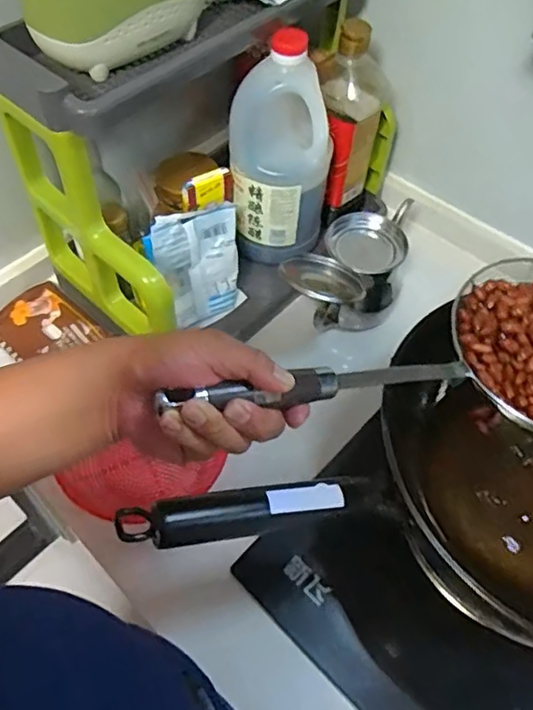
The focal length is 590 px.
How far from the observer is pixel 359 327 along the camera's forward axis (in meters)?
0.739

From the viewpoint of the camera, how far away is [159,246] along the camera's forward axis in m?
0.639

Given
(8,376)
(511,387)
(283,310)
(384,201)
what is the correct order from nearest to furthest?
(8,376) → (511,387) → (283,310) → (384,201)

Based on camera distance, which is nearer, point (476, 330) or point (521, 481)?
point (476, 330)

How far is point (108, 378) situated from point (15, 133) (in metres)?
0.340

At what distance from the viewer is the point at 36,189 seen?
1.992 ft

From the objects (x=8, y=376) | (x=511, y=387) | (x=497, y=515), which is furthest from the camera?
(x=497, y=515)

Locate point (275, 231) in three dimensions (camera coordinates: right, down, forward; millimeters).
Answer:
(11, -152, 720)

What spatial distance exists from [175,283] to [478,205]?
49.1cm

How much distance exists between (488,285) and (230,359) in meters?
0.278

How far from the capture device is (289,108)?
615mm

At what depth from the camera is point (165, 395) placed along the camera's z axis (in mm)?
358

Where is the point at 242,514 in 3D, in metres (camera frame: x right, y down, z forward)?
(-0.017, 0.106, 0.409)

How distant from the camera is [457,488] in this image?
0.568m

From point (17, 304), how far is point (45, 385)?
1.288 ft

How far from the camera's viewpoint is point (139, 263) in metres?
0.564

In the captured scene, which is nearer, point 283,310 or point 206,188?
point 206,188

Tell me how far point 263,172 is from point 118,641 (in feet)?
1.581

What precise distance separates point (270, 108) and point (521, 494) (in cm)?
44.6

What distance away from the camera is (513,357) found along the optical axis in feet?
1.585

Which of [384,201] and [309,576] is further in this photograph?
[384,201]

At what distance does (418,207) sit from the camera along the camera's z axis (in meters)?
0.857

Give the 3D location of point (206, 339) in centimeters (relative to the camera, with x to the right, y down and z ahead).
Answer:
(-3.8, -1.1, 36.9)
